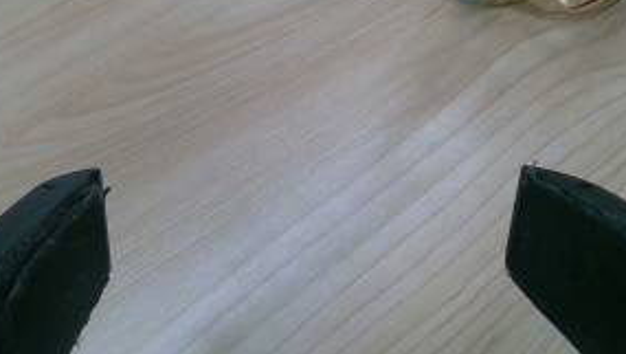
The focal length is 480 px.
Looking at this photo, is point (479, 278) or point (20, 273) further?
point (479, 278)

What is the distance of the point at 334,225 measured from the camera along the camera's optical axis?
0.19m

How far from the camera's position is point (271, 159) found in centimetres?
19.6

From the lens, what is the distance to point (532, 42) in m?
0.23

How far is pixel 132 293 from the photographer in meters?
0.17

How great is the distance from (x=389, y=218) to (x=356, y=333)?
45 millimetres

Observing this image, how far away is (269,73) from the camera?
8.37 inches

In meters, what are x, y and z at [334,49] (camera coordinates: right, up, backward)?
(0.009, 0.059, -0.220)

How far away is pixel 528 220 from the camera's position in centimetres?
9.1

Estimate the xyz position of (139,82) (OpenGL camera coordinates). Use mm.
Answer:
(-78, 43, -207)

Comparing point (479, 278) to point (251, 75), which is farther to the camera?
point (251, 75)

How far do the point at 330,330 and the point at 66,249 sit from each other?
0.384 ft

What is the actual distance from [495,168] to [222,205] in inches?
4.34

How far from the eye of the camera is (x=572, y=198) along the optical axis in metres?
0.08

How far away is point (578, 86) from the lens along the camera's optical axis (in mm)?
218

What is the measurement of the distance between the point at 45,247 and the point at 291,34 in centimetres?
17.7

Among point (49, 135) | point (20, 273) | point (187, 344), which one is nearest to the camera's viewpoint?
point (20, 273)

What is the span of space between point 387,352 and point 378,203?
55 mm

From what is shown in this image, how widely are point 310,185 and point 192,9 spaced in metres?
0.11

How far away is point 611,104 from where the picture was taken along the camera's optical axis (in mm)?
216

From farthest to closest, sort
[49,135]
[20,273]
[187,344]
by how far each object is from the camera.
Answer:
[49,135]
[187,344]
[20,273]

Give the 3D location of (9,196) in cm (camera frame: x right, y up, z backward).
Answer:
(-12.4, -0.8, -18.2)
